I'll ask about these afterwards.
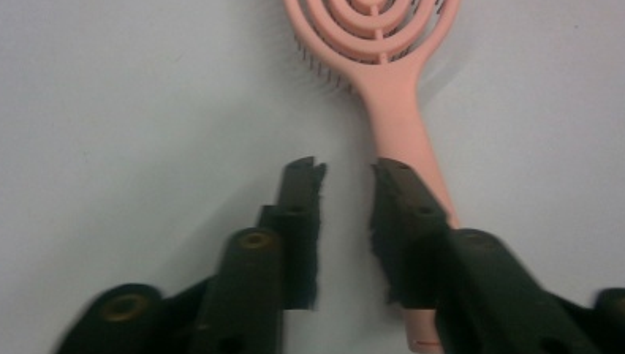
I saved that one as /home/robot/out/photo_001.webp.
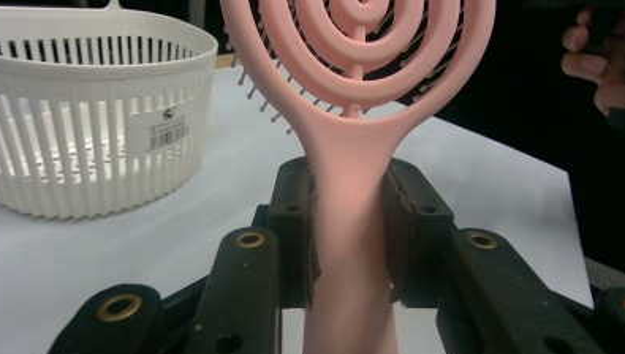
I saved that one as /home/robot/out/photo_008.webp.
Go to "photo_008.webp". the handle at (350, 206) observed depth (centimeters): 9.1
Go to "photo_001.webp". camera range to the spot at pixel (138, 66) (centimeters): 17.2
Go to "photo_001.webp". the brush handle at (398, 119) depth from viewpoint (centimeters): 13.6
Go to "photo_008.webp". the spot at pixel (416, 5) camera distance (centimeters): 8.8
